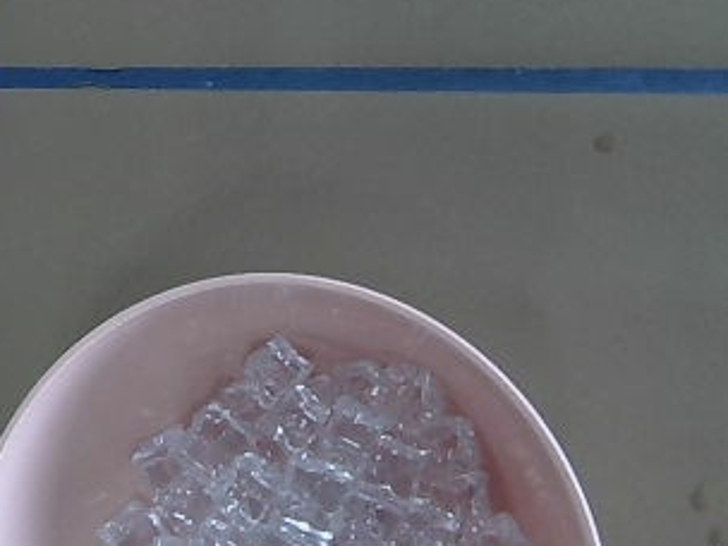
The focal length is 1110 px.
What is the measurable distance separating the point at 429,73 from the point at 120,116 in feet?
0.439

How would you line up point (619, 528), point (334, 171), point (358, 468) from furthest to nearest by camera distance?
1. point (334, 171)
2. point (619, 528)
3. point (358, 468)

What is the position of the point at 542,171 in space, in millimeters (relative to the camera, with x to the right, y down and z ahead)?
(69, -40, 448)

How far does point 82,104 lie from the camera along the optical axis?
47.5 cm

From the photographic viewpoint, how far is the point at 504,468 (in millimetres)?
391

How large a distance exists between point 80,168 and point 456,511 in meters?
0.213

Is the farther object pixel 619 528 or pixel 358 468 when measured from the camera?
pixel 619 528

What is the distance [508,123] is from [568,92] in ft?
0.085

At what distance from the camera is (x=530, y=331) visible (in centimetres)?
44.2

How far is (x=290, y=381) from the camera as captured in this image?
0.409 m

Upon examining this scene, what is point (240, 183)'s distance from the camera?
1.517 feet

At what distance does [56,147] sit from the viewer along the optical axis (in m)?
0.474

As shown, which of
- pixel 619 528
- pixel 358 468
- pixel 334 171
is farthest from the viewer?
pixel 334 171

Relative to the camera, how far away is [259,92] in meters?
0.466

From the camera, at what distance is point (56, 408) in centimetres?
37.4

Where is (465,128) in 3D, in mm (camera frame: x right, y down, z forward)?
(41, -59, 454)

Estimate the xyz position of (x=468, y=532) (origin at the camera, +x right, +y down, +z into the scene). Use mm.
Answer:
(35, 90, 399)

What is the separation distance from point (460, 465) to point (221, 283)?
0.366ft

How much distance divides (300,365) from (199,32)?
159mm

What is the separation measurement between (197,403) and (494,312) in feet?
0.396

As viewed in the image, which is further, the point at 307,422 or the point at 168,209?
the point at 168,209

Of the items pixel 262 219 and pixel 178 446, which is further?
pixel 262 219

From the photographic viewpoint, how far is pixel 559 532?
14.23 inches
